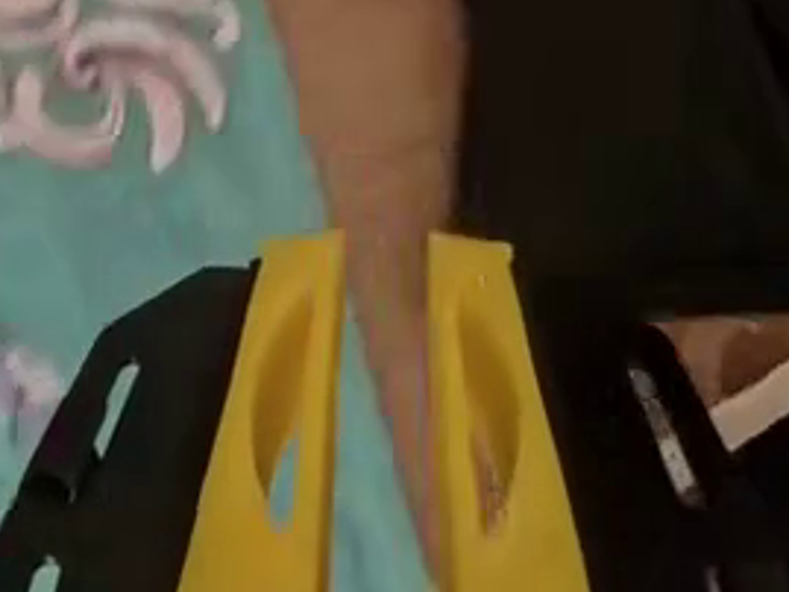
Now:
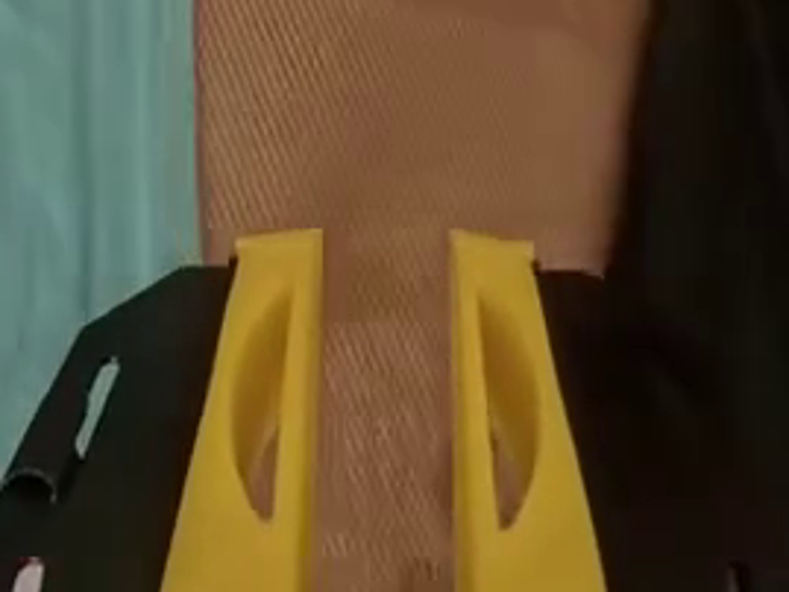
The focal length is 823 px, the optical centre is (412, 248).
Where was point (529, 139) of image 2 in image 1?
out of view
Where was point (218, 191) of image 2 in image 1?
out of view
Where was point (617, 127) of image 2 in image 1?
out of view
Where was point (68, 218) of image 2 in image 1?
out of view
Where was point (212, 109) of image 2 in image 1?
out of view
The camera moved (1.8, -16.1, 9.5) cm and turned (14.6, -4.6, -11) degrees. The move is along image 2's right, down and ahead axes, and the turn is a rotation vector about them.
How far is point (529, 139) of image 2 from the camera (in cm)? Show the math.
In image 1: out of view, so can't triangulate
Estimated depth ≈ 20.2 cm
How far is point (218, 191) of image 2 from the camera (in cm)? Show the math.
In image 1: out of view, so can't triangulate
Estimated depth ≈ 17.0 cm
